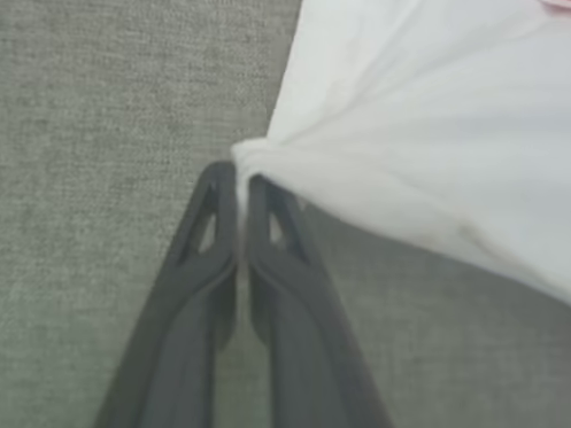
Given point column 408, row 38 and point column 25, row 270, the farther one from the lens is point column 408, row 38.
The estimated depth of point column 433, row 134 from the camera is 0.138 metres.
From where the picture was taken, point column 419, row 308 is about 0.144 metres away.
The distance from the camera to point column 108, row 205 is 0.133 metres.
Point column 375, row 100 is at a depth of 0.142 metres.
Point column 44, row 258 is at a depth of 0.128 metres.
